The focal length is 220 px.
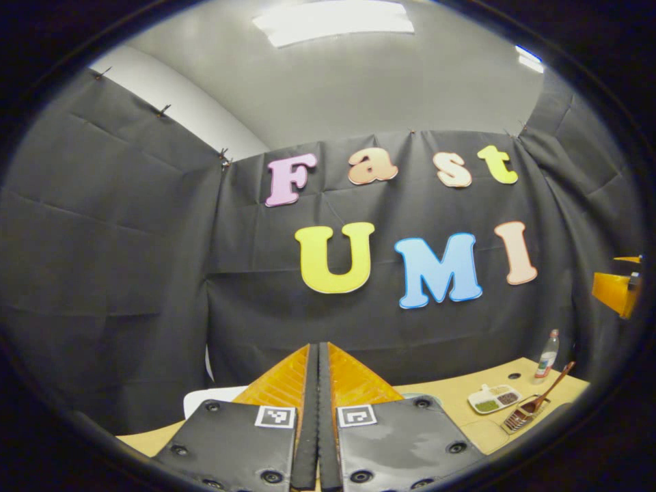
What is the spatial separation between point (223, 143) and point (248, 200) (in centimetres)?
174.4

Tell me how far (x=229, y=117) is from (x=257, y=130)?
22.14 inches

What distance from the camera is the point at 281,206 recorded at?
1.136 m

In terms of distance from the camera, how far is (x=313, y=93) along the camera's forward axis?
2088 millimetres

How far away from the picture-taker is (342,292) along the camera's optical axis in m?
0.883

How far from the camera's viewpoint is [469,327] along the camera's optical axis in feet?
2.192

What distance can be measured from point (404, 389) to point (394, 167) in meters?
1.154

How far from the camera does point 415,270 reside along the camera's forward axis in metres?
0.827

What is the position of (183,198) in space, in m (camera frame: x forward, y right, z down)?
(1.006, -0.809, -0.309)

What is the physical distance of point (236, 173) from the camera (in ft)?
4.417

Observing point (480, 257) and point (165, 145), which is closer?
point (480, 257)

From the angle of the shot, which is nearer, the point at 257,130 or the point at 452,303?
the point at 452,303

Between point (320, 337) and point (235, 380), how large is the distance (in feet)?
1.990

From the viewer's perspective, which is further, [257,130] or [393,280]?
[257,130]

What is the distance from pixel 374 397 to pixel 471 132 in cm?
138.7

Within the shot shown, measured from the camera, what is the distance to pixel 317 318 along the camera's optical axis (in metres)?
0.889

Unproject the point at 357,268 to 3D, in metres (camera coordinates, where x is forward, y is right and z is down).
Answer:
(0.900, 0.122, 0.105)

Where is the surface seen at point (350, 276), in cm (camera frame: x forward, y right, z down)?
(89.4, 9.6, 14.3)

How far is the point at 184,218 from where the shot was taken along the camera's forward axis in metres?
1.003

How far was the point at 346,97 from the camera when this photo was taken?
2106 mm

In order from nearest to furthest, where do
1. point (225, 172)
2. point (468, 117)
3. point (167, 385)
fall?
point (167, 385) < point (225, 172) < point (468, 117)

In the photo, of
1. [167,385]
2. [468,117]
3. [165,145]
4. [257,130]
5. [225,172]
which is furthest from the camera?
[257,130]

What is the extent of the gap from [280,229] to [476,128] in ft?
10.090
